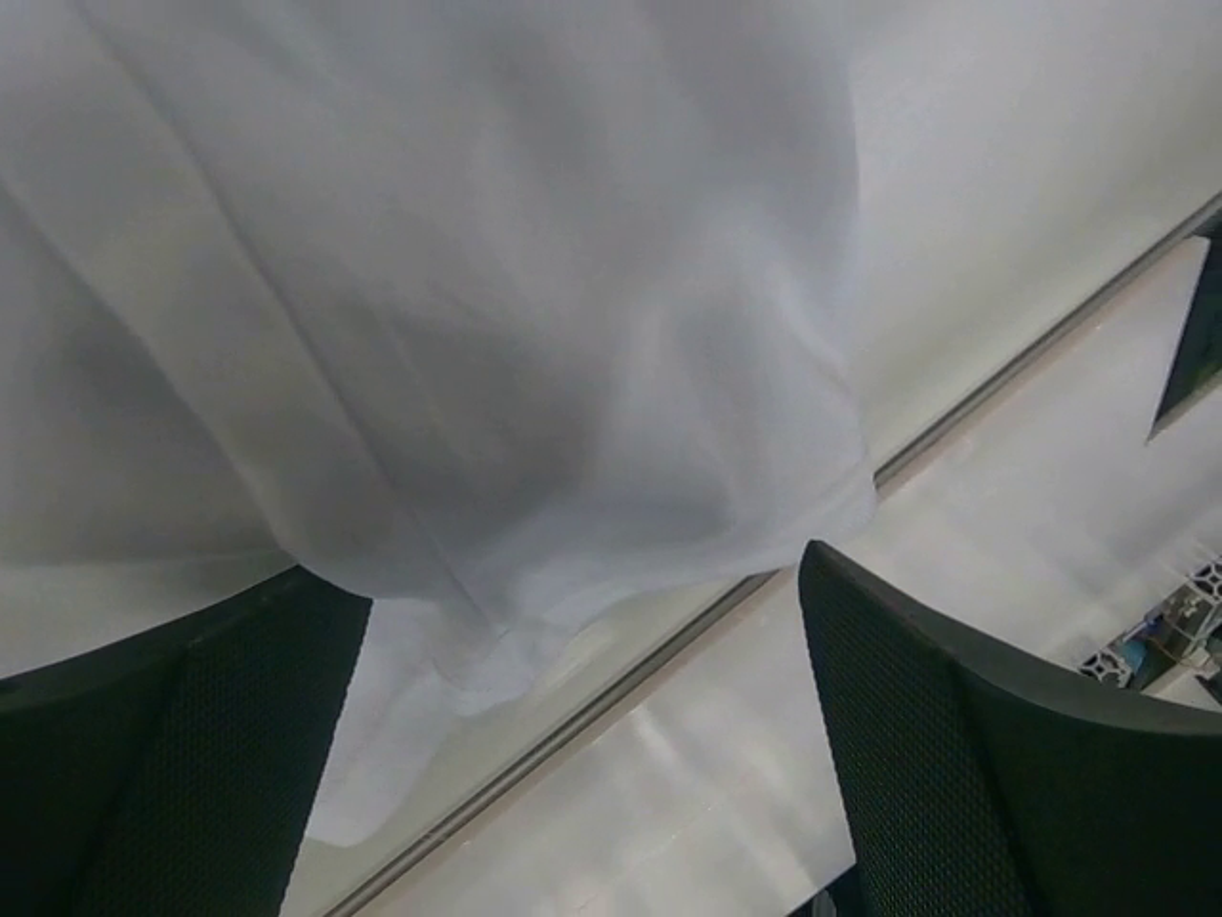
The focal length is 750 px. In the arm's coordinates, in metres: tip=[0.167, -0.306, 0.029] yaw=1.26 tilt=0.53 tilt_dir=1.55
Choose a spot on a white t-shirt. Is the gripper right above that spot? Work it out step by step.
White t-shirt: at (440, 304)
Going straight down, the gripper lands at: (562, 523)
Gap right in the picture: about -0.016 m
Gap up in the picture: about 0.052 m
Picture right, in the arm's axes = (cos(yaw), sin(yaw)) = (cos(1.26), sin(1.26)) = (0.306, 0.952)
Picture up, in the arm's axes = (-sin(yaw), cos(yaw)) = (-0.952, 0.306)
Move = gap right * picture right + gap up * picture up = -0.016 * (0.306, 0.952) + 0.052 * (-0.952, 0.306) = (-0.054, 0.001) m
Target = tip + move = (0.167, -0.306) + (-0.054, 0.001) = (0.113, -0.305) m
Distance to move = sqrt((-0.054)^2 + 0.001^2) = 0.054 m
Lined up (within 0.02 m)? 0.054 >= 0.02, so no
